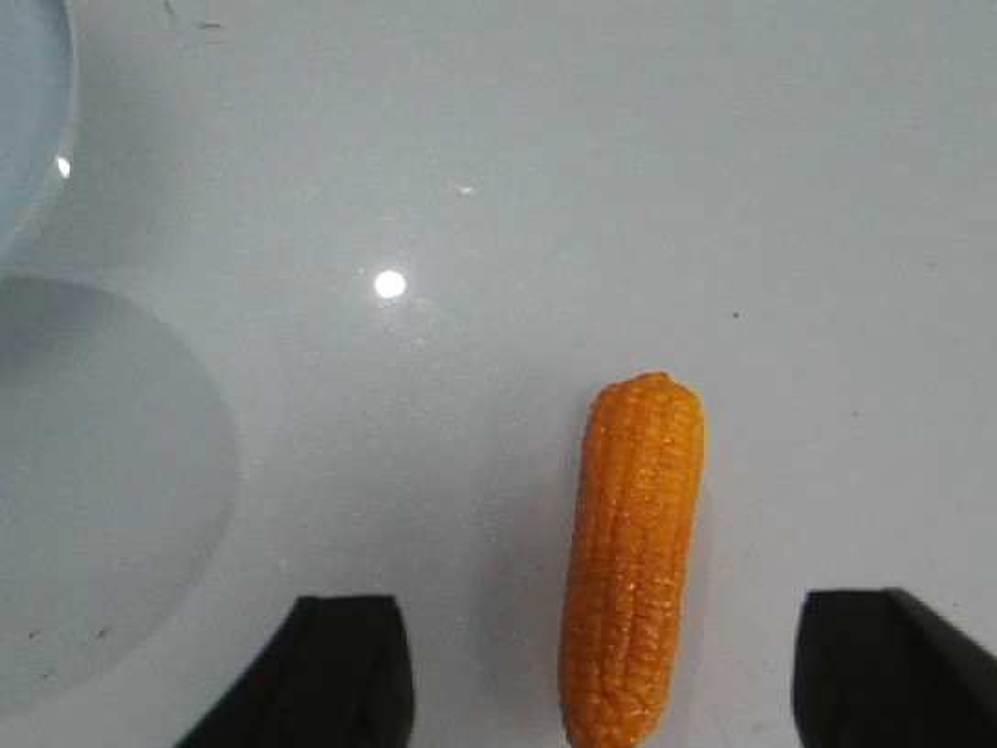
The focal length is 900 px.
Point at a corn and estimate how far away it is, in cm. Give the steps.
Position in the image: (646, 429)
Opposite edges: (570, 567), (681, 580)
Span in the image = sqrt((681 - 570)^2 + (580 - 567)^2) = 112 px
Physical span: about 3.7 cm
Distance = focal length * physical span / span in the image = 900 * 3.7 / 112 = 29.7 cm
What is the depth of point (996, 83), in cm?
44.7
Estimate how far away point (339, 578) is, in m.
0.329
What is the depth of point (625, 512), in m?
0.301
